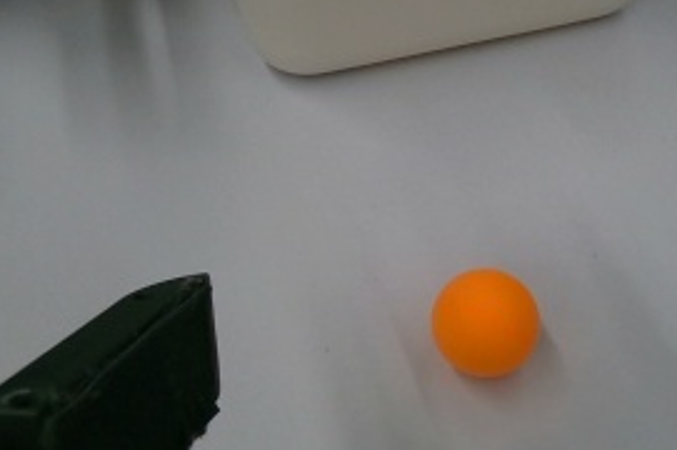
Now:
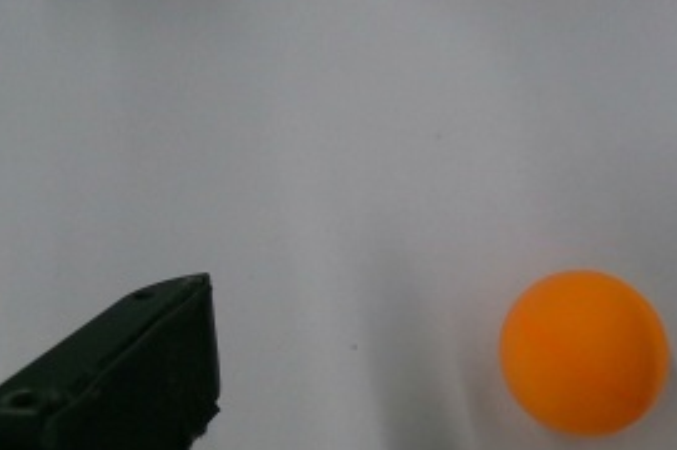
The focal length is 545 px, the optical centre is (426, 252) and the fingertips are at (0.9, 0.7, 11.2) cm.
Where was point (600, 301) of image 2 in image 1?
[496, 285]
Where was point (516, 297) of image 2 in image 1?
[438, 292]
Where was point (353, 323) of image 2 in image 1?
[322, 333]
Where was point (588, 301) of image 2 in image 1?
[488, 286]
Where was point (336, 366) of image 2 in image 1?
[312, 364]
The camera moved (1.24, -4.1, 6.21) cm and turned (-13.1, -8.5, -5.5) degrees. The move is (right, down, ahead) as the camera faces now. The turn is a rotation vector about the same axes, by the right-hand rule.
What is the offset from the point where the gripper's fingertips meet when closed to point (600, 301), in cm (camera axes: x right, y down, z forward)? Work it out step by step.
Same point in image 1: (496, 285)
Lens distortion: small
With the camera's turn undone = (496, 285) rotated by (13.1, 8.5, 5.5) degrees = (584, 169)
Disparity in y = 169 - 301 = -132 px
Pixels from centre = 169 - 252 = -83 px
Depth = (focal length * move down - pixels from centre * move ahead) / disparity = (545 * (-4.1) - (-83) * 6.21) / (-132) = (-2234.5 - (-515.43)) / (-132) = -1719.07 / (-132) = 13.0 cm
Right of the camera = (x - centre x) * depth / focal length = (600 - 426) * 13.0 / 545 = 4.2 cm
Down from the camera = (y - centre y) * depth / focal length = (301 - 252) * 13.0 / 545 = 1.2 cm
From the fingertips = (right, down, depth) - fingertips = (4.2, 1.2, 13.0) - (0.9, 0.7, 11.2) = (3.3, 0.5, 1.8) cm
Is that point where the fingertips would close? no
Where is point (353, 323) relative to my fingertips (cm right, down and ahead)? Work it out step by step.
Same point in image 1: (322, 333)
Lens distortion: small
With the camera's turn undone = (322, 333) rotated by (13.1, 8.5, 5.5) degrees = (404, 201)
Disparity in y = 201 - 323 = -122 px
Pixels from centre = 201 - 252 = -51 px
Depth = (focal length * move down - pixels from centre * move ahead) / disparity = (545 * (-4.1) - (-51) * 6.21) / (-122) = (-2234.5 - (-316.71)) / (-122) = -1917.79 / (-122) = 15.7 cm
Right of the camera = (x - centre x) * depth / focal length = (353 - 426) * 15.7 / 545 = -2.1 cm
Down from the camera = (y - centre y) * depth / focal length = (323 - 252) * 15.7 / 545 = 2.0 cm
From the fingertips = (right, down, depth) - fingertips = (-2.1, 2.0, 15.7) - (0.9, 0.7, 11.2) = (-3.0, 1.3, 4.5) cm
Is that point where the fingertips would close? no
